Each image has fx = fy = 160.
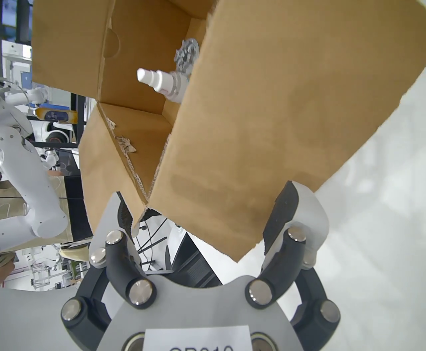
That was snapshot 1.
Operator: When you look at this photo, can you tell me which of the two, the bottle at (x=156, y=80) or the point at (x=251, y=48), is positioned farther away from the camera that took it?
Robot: bottle at (x=156, y=80)
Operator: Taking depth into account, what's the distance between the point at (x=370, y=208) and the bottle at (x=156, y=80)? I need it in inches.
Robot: 11.7
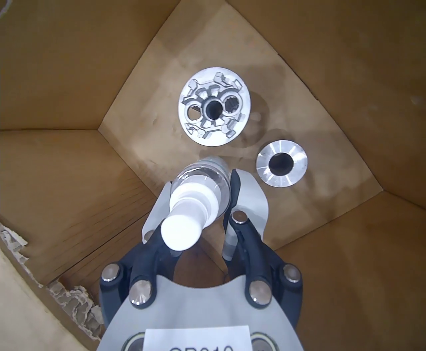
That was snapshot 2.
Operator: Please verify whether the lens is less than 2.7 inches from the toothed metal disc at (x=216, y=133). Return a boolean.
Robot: false
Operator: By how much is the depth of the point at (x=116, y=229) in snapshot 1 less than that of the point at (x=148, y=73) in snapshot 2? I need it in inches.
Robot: 3.9
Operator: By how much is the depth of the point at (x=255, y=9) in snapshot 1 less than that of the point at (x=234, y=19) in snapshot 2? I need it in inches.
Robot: 2.2
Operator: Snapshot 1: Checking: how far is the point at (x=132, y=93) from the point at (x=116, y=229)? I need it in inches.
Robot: 14.7
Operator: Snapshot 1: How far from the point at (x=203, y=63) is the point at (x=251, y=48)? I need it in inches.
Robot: 1.4
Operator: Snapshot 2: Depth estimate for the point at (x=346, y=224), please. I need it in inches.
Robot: 6.2
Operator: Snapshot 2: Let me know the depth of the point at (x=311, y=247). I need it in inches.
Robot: 6.6
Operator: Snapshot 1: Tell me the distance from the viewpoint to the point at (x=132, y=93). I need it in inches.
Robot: 14.1
